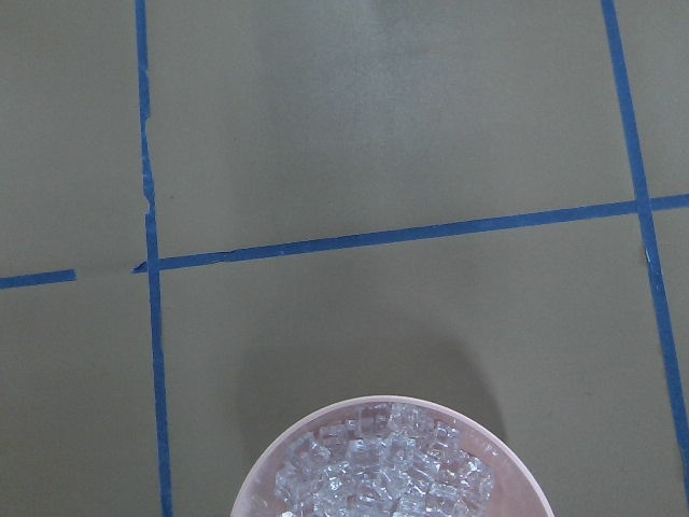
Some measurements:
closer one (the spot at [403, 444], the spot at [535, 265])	spot at [403, 444]
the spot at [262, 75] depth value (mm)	436
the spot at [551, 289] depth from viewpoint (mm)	392
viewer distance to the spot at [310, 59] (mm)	433
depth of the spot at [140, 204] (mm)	437
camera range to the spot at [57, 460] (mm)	422
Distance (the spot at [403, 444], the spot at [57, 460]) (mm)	299
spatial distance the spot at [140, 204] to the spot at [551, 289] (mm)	353
